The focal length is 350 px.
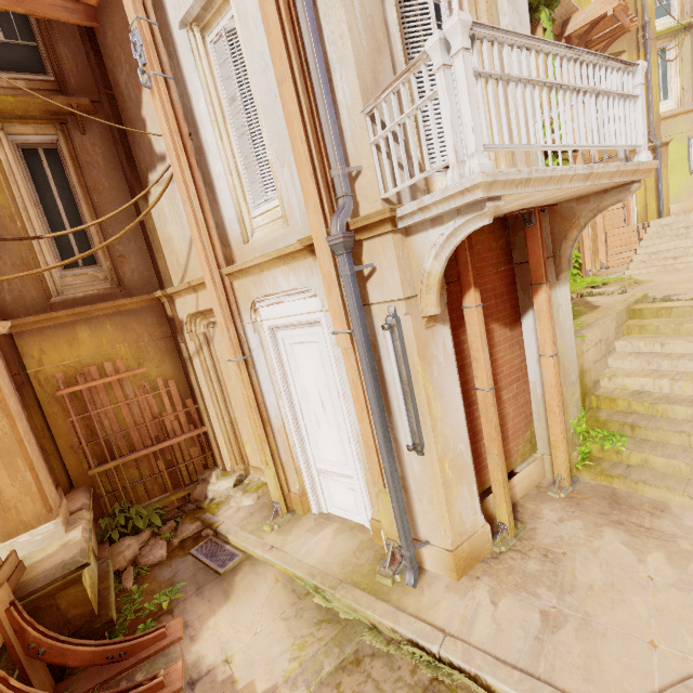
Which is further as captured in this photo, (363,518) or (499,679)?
(363,518)

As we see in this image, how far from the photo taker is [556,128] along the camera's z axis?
10.8 feet

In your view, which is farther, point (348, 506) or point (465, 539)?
point (348, 506)

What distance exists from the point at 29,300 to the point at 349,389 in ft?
20.5

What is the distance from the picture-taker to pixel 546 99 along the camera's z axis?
316 cm

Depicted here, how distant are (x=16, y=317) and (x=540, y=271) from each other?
349 inches

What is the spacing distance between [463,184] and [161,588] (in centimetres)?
705

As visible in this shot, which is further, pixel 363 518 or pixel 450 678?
pixel 363 518

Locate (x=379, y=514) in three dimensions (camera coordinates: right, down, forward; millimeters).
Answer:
(461, 2348, 4832)

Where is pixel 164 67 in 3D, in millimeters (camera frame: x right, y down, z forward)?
(-2682, -4099, 5094)

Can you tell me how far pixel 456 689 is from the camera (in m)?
3.44

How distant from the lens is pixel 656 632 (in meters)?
3.38

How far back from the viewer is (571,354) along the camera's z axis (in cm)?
559

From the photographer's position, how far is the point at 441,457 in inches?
165

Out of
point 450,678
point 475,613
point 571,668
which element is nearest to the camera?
point 571,668

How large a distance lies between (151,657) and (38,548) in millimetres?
2248

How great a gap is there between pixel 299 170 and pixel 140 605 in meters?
6.61

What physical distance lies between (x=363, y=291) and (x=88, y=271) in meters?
6.25

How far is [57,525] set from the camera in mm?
5066

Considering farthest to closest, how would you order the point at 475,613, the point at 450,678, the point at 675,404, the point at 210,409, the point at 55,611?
the point at 210,409 > the point at 675,404 > the point at 55,611 > the point at 475,613 > the point at 450,678

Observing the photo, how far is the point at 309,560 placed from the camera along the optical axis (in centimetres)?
527

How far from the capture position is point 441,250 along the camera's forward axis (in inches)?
135

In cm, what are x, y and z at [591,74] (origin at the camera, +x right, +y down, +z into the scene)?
(251, -279, 355)
